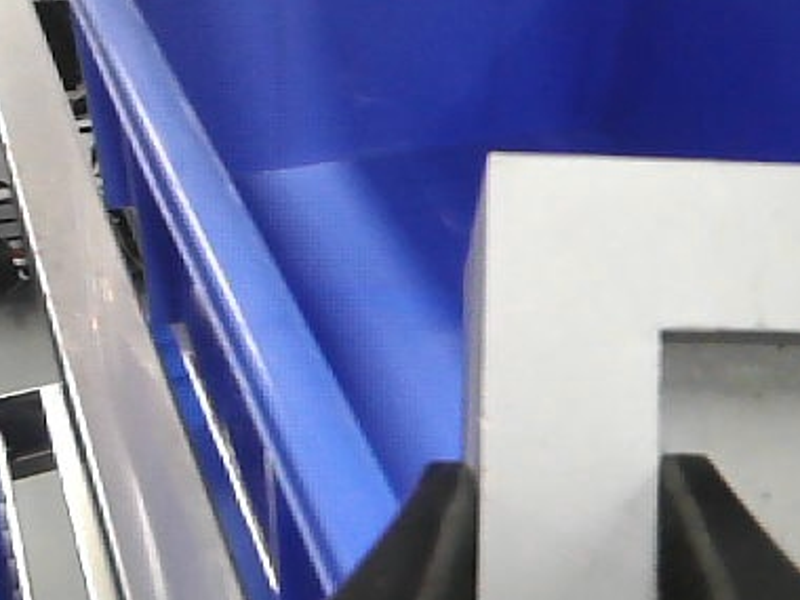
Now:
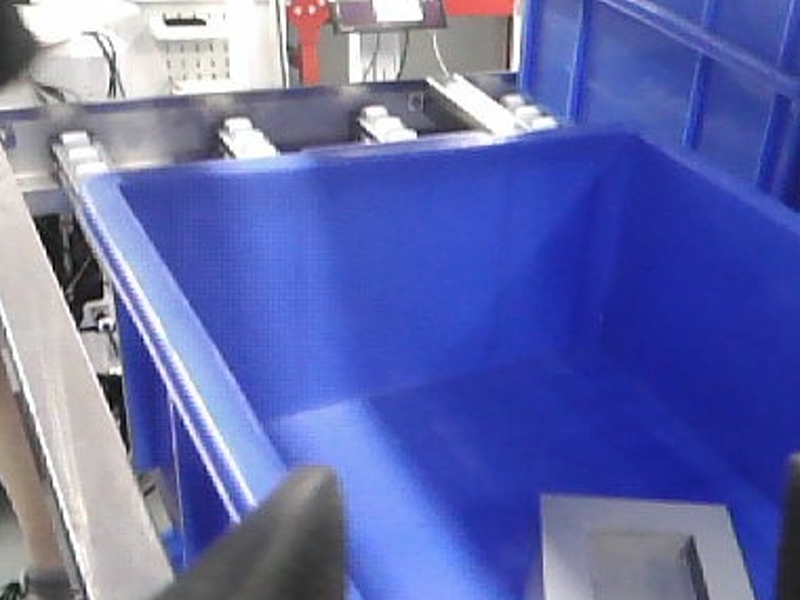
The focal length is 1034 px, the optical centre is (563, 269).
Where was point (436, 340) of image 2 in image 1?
[428, 101]
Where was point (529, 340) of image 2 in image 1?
[528, 111]
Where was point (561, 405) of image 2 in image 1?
hidden
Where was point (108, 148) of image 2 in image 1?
out of view
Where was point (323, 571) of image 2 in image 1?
on the gripper
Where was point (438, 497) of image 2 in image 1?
[420, 255]
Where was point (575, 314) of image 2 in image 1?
[579, 88]
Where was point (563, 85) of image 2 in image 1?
out of view
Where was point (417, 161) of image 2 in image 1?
out of view
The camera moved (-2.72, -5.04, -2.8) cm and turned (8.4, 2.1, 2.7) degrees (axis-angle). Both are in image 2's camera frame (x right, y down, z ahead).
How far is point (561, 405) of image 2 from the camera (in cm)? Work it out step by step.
In image 1: hidden, so can't triangulate
Depth by eye ≈ 68.7 cm
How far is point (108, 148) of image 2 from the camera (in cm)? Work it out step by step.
In image 1: out of view, so can't triangulate
Depth by eye ≈ 100.7 cm
